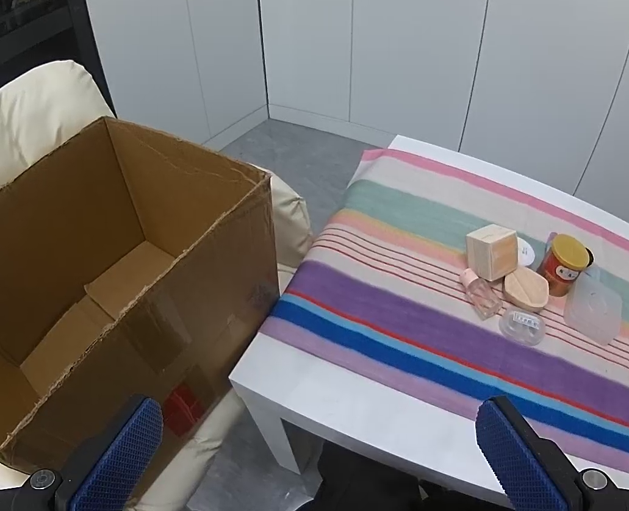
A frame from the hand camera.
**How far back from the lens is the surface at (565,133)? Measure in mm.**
About 1019 mm.

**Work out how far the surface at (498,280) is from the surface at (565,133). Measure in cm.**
About 96.2 cm.

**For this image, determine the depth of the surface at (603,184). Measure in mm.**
About 1025 mm.

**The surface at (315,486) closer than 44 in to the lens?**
Yes.

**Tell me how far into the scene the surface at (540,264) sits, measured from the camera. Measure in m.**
About 0.434 m.

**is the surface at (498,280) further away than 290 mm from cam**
Yes.

